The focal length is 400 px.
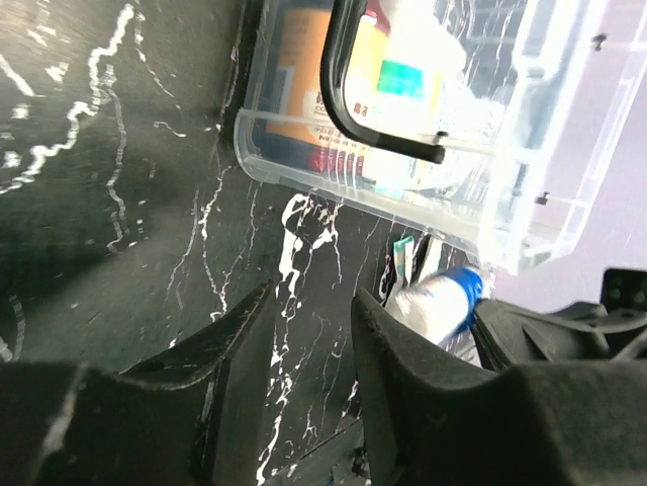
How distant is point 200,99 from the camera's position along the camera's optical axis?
0.512 feet

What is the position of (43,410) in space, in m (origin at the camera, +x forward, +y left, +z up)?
(0.032, 0.022, -0.013)

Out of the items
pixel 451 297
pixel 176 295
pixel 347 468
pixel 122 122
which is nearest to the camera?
pixel 122 122

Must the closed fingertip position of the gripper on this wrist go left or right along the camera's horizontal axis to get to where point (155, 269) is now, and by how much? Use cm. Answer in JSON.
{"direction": "left", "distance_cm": 6.5}

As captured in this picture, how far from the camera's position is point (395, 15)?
18.4 cm

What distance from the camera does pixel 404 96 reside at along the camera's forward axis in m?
0.191

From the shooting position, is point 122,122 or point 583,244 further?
point 583,244

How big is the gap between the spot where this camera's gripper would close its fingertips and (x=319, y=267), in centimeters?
11.0

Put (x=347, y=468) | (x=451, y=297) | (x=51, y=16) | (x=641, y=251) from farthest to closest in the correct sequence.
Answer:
(x=641, y=251) → (x=347, y=468) → (x=451, y=297) → (x=51, y=16)

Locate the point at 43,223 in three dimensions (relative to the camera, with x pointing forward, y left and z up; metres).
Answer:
(0.127, 0.088, 0.007)

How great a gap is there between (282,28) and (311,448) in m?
0.314

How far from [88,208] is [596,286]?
0.701m

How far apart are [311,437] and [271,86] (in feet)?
0.923

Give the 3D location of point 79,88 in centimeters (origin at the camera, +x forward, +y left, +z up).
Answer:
(12.3, 7.4, 4.9)

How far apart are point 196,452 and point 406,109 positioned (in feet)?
0.580

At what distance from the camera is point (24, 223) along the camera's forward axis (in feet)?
0.402

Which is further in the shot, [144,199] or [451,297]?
[451,297]

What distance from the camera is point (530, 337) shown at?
0.808ft

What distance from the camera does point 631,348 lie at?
248 mm

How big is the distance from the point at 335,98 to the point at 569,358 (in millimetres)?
245

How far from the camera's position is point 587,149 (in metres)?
0.603

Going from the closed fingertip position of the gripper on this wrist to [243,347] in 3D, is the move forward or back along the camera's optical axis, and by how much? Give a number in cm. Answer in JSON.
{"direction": "back", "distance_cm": 6.0}

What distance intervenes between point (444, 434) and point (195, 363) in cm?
4.8

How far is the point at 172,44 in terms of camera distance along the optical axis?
0.460ft

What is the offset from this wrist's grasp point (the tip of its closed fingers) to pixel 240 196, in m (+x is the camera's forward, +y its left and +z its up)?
(0.038, 0.034, 0.042)

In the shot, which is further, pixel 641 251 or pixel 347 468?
pixel 641 251

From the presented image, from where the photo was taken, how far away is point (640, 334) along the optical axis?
251 mm
